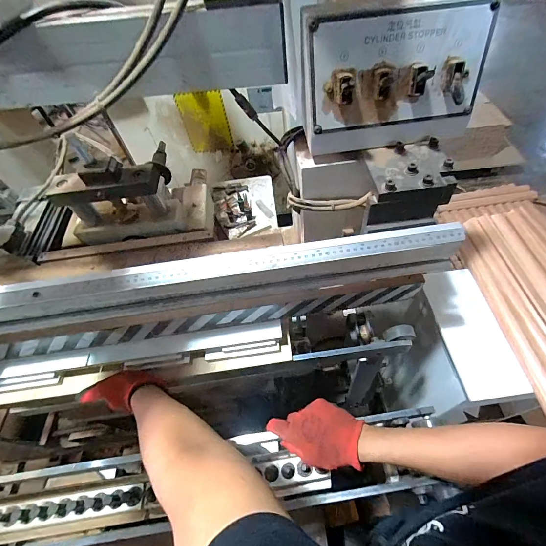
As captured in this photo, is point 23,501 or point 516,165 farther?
point 516,165

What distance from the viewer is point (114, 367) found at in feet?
1.93

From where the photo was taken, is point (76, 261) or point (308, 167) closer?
point (308, 167)

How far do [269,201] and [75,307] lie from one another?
63.0cm

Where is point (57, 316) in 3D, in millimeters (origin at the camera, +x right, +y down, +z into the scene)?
(-311, 64, 474)

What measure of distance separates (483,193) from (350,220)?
1314 mm

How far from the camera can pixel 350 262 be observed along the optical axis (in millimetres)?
428

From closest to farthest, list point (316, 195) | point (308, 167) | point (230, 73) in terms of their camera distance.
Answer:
point (230, 73)
point (308, 167)
point (316, 195)

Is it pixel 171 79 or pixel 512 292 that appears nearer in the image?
pixel 171 79

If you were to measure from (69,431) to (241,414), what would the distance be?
1.702 feet

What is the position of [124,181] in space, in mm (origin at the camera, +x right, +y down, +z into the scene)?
(-281, -175, 611)

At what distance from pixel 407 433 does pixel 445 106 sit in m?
0.45

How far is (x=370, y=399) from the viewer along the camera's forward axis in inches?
37.45

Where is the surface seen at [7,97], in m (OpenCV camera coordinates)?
(-0.324, -0.216, 0.408)

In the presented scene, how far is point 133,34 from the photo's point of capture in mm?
351

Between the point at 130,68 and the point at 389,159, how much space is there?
1.120 feet

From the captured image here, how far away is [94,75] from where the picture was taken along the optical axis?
39.2 cm

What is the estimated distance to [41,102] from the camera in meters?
0.42

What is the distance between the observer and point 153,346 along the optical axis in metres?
0.56

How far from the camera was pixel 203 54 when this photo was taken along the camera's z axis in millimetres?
367

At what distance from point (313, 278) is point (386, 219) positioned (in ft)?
0.44

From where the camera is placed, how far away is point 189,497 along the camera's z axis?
246 mm

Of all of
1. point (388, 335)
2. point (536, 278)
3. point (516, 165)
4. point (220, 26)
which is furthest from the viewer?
point (516, 165)
